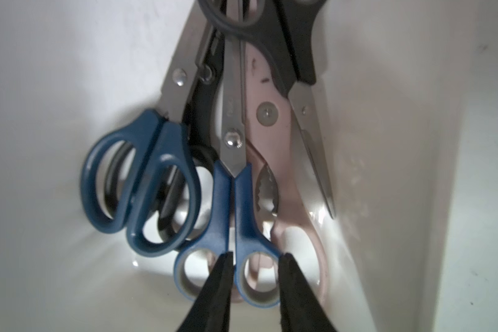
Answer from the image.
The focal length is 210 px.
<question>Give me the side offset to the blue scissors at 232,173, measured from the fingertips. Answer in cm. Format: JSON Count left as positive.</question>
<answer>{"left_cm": 0.9}</answer>
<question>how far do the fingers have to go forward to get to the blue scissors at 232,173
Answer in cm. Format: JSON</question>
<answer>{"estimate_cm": 1.9}</answer>
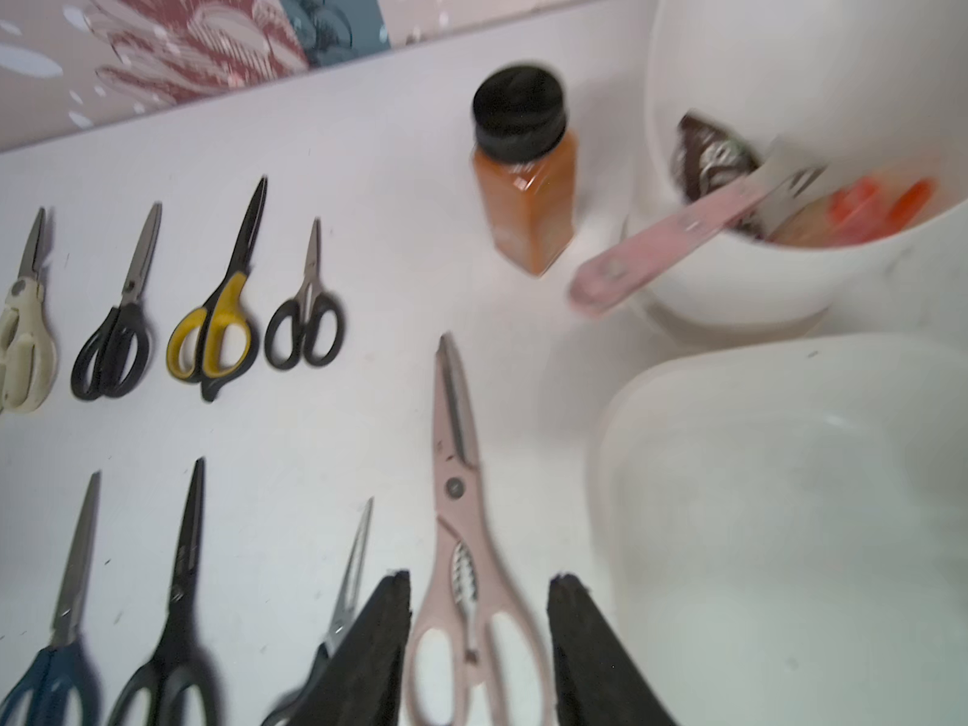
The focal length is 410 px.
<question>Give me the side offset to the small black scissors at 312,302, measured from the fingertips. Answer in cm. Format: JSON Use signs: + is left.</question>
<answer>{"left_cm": 11.6}</answer>
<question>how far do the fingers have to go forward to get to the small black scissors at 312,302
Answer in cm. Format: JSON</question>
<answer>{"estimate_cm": 21.8}</answer>
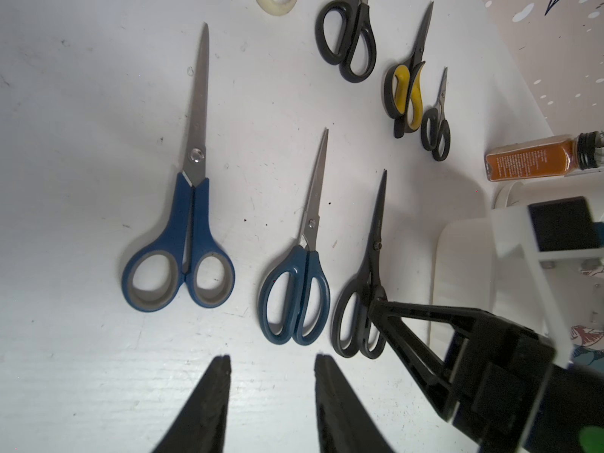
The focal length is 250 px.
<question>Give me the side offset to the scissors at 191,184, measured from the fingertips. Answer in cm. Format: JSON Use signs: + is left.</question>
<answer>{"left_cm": 5.3}</answer>
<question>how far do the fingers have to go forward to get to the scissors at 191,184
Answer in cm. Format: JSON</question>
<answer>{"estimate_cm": 9.2}</answer>
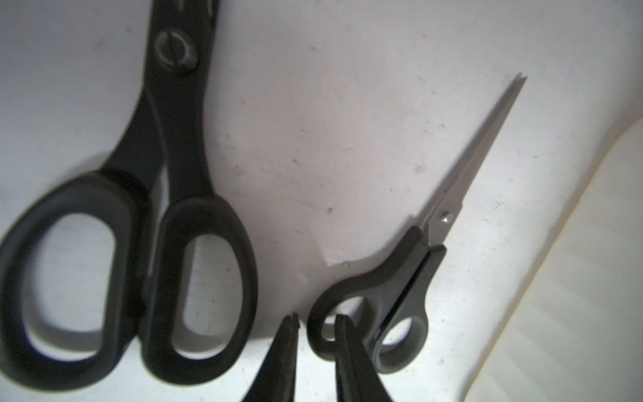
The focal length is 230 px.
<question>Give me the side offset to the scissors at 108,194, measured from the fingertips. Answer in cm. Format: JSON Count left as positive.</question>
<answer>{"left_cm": 5.7}</answer>
